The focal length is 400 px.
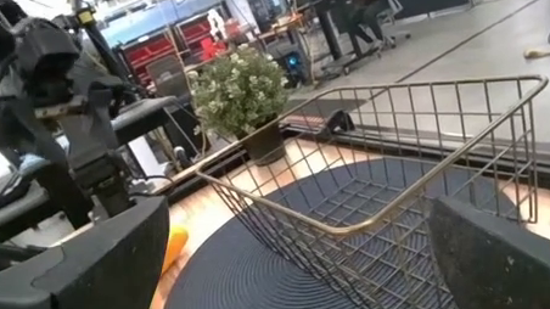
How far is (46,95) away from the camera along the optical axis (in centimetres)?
43.9

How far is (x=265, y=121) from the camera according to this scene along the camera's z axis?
69.2 cm

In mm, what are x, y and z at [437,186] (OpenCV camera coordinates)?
(180, 36, 446)

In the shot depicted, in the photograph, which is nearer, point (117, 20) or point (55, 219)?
point (55, 219)

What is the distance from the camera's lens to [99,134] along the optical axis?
1.562ft

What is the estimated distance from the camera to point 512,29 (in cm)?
364.5

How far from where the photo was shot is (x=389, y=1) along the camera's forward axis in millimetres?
4773

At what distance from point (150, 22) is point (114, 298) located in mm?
4967

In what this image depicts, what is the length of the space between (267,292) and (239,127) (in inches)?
13.66

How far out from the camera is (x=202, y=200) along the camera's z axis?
0.711 m

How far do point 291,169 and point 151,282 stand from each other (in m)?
0.565

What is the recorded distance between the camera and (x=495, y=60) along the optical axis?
3.127 m

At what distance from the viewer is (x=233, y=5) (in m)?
4.821

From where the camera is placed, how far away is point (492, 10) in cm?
447.2

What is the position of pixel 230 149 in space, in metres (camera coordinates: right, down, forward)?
(-0.090, -0.011, 0.802)

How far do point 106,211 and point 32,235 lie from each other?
52.3cm

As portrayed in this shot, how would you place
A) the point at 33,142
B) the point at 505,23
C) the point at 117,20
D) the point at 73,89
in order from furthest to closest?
the point at 117,20, the point at 505,23, the point at 73,89, the point at 33,142

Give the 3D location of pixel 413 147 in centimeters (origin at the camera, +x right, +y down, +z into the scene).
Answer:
(18.1, -0.9, 52.9)

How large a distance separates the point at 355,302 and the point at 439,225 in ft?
0.838

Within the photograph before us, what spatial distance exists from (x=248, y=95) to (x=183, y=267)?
11.83 inches

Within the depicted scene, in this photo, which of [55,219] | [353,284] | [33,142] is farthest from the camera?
[55,219]

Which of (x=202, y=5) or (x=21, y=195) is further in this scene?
(x=202, y=5)

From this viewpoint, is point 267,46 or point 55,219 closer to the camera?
point 55,219
